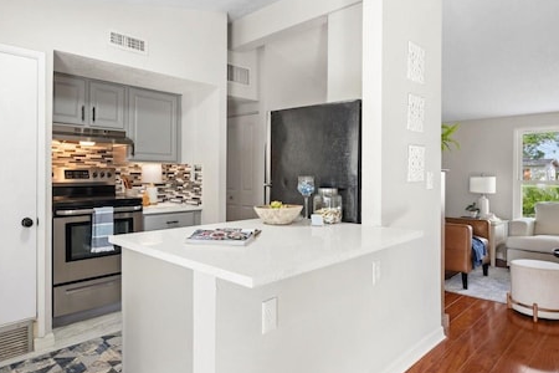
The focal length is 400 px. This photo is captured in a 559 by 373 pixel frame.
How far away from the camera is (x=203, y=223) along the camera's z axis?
3.98 metres

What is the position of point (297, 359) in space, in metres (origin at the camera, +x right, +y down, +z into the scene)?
(0.07, 0.72, 1.68)

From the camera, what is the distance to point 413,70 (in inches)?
104

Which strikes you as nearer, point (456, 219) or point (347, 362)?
point (347, 362)

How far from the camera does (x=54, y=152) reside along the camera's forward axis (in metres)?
3.40

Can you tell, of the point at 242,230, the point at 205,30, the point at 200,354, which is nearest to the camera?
the point at 200,354

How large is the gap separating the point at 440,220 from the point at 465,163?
14.8ft

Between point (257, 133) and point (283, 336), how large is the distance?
128 inches

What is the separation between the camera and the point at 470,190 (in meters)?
6.55

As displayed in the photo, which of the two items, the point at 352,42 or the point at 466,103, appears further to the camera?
the point at 466,103

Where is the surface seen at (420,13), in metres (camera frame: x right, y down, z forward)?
(0.92, -1.15, 2.70)

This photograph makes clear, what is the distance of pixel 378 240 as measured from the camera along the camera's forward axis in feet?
5.48

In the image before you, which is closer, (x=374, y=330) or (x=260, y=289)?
(x=260, y=289)

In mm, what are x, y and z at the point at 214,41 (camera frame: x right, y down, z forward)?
(-627, -1377, 3698)

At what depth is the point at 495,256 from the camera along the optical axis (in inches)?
220

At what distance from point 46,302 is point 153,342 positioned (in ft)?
5.05

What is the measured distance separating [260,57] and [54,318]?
333 centimetres

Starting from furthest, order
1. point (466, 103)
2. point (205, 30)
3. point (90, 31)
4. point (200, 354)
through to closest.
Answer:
1. point (466, 103)
2. point (205, 30)
3. point (90, 31)
4. point (200, 354)

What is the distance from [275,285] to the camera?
1.57 metres

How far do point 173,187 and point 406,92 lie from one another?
270cm

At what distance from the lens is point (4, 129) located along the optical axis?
94.7 inches

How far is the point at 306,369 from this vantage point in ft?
5.70

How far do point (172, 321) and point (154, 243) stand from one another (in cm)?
31
